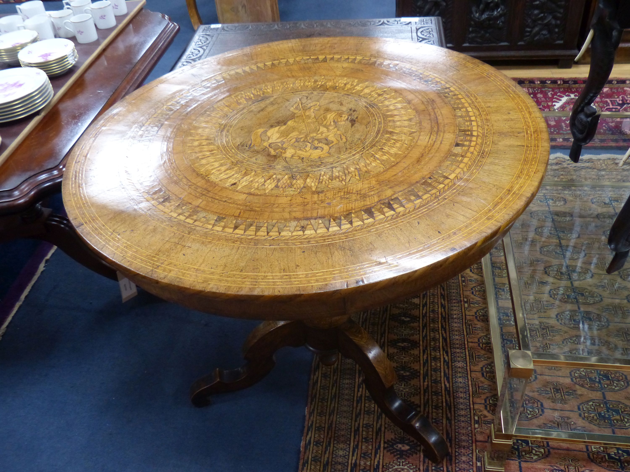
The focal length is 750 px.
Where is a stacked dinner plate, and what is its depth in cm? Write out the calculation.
Location: (50, 56)
Edges: (17, 56), (78, 55)
Size in pixels = sqrt((78 - 17)^2 + (56 - 55)^2) = 61 px
Actual size ≈ 16.0 cm
Distance from the camera = focal length * actual size / size in pixels = 750 * 16.0 / 61 = 196.7 cm
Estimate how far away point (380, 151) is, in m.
1.387
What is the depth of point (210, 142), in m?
1.470
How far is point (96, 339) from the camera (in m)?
1.987
